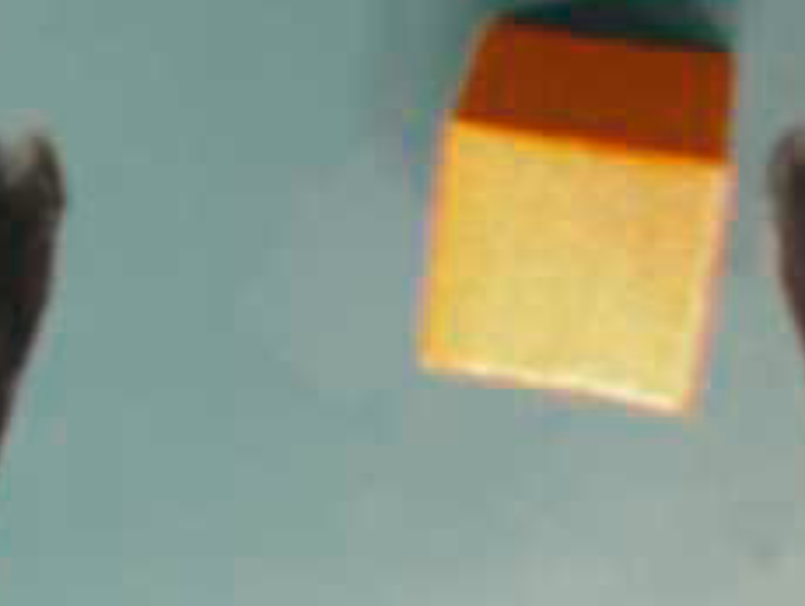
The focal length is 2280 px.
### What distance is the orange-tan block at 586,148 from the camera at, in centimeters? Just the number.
18.1

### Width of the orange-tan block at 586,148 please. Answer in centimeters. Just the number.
2.3

